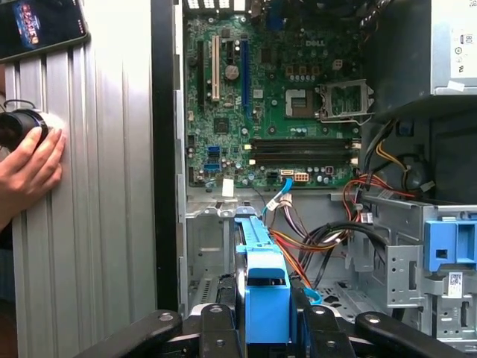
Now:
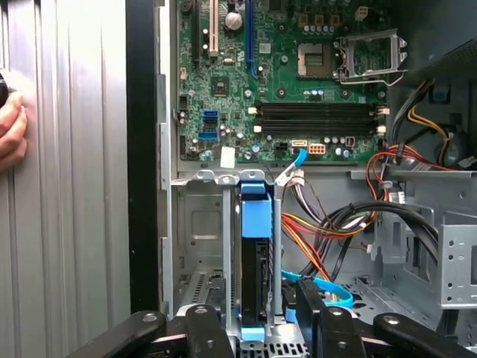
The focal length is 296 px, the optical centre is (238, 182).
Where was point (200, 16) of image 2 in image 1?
[204, 67]
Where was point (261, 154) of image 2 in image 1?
[255, 181]
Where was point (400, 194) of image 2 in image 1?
[369, 215]
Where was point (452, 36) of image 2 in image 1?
[402, 95]
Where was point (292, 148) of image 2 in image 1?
[281, 176]
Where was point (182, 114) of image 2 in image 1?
[190, 150]
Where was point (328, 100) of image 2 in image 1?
[311, 136]
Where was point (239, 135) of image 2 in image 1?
[237, 166]
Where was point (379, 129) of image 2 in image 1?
[353, 161]
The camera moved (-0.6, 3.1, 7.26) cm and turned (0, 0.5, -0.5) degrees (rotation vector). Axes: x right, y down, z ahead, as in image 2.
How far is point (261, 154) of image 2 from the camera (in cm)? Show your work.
Same point in image 1: (255, 181)
Lens distortion: small
With the camera's turn undone = (255, 181) rotated by (0, -0.5, 0.5) degrees = (252, 181)
Shift in y = 181 - 154 = 27 px
Pixels from centre = 181 - 182 = -1 px
Depth = (focal length · move down - pixels from centre · move ahead) / shift = (296 · 3.1 - (-1) · 7.26) / 27 = (917.6 - (-7.26)) / 27 = 924.86 / 27 = 34.3 cm
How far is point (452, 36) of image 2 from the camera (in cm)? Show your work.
Same point in image 1: (402, 95)
Lens distortion: small
With the camera's turn undone = (402, 95) rotated by (0, -0.5, 0.5) degrees = (399, 97)
Shift in y = 97 - 36 = 61 px
Pixels from centre = 97 - 182 = -85 px
Depth = (focal length · move down - pixels from centre · move ahead) / shift = (296 · 3.1 - (-85) · 7.26) / 61 = (917.6 - (-617.1)) / 61 = 1534.7 / 61 = 25.2 cm
